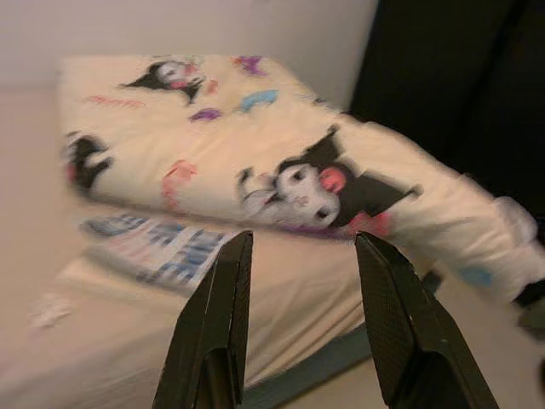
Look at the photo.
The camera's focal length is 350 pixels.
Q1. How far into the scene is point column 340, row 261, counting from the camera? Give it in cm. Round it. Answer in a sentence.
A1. The distance from the camera to point column 340, row 261 is 51 cm.

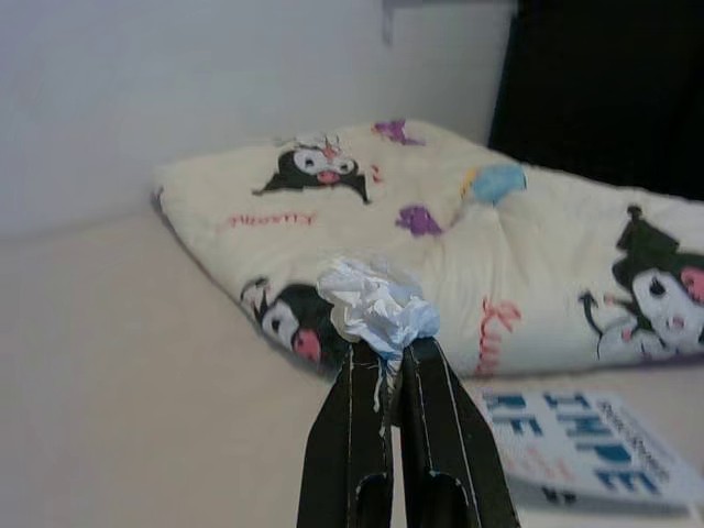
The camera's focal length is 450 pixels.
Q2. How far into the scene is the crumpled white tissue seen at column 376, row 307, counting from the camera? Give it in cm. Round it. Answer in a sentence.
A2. The distance from the camera to the crumpled white tissue seen at column 376, row 307 is 10 cm.

